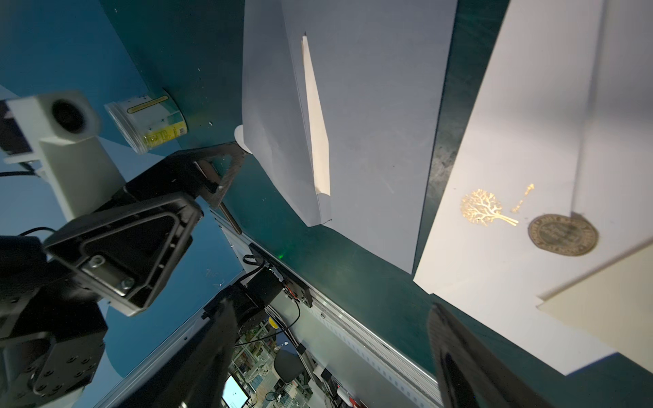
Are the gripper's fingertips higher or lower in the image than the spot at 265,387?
higher
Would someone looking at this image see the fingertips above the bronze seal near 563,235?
no
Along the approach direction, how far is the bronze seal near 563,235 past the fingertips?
3.3 centimeters
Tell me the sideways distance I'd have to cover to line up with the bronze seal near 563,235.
right 11.9 centimeters
